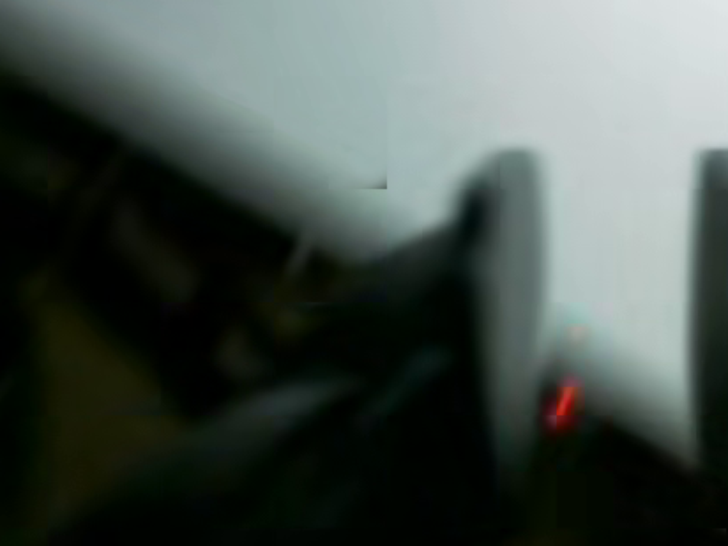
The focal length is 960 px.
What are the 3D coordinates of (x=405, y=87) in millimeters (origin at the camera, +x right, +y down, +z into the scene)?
(10, -39, 207)

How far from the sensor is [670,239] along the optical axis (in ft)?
0.648

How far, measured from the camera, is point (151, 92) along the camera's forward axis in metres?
0.217

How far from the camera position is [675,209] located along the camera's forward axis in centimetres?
19.7

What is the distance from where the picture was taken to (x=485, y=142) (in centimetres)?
20.4

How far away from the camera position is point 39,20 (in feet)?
0.721

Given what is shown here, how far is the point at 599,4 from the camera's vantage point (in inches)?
7.88

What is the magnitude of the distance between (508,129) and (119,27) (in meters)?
0.082

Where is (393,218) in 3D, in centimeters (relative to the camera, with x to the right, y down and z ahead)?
(0.7, -1.2, 20.8)

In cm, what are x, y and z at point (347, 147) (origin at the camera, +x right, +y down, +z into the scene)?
(-0.2, -2.6, 21.0)

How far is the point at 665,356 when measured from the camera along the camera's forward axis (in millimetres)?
198

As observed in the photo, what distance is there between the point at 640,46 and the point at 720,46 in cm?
1.7

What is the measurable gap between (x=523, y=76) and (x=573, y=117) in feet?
0.044

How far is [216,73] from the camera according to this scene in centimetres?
21.4

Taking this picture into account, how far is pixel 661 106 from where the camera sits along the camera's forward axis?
7.78 inches
